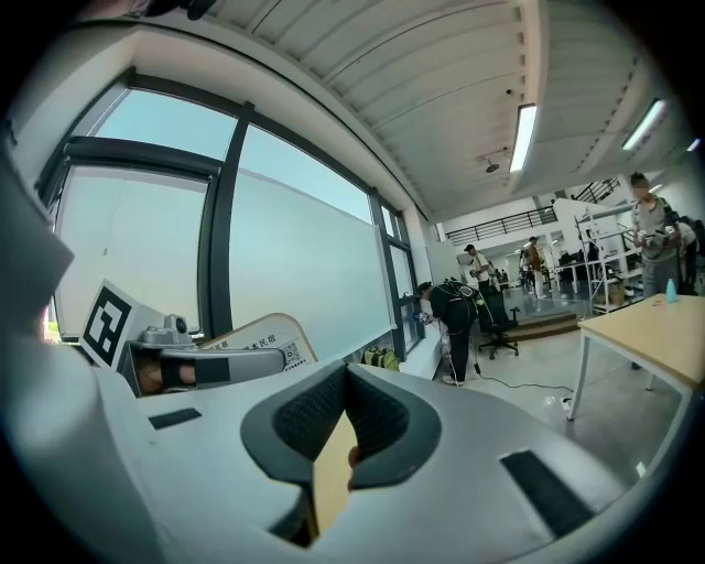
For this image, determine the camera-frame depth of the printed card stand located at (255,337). about 0.15 m
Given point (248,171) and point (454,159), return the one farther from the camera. point (454,159)
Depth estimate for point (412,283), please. about 2.55 m
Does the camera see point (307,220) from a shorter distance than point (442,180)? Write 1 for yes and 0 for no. 1
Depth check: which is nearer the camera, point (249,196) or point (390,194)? point (249,196)
